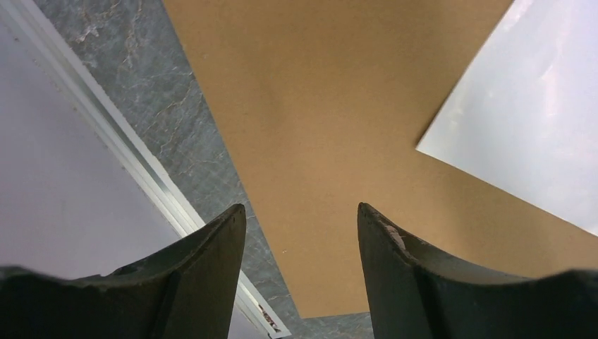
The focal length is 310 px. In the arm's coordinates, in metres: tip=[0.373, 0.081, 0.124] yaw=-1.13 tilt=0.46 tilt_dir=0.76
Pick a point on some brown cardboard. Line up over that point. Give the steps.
Brown cardboard: pixel (326, 75)
Where the gripper would land: (321, 134)
Offset right in the image ≈ 0.003 m
Offset up in the image ≈ 0.046 m
Image right, in the arm's axes = (cos(yaw), sin(yaw)) = (cos(-1.13), sin(-1.13)) = (0.427, -0.904)
Image up, in the arm's axes = (-sin(yaw), cos(yaw)) = (0.904, 0.427)
Move = offset right × image right + offset up × image up = 0.003 × (0.427, -0.904) + 0.046 × (0.904, 0.427) = (0.043, 0.017) m
New position = tip + move = (0.373, 0.081) + (0.043, 0.017) = (0.416, 0.098) m
Length of the move = √(0.043² + 0.017²) = 0.046 m
Lined up before the move (within 0.02 m)? 0.046 ≥ 0.02, so no
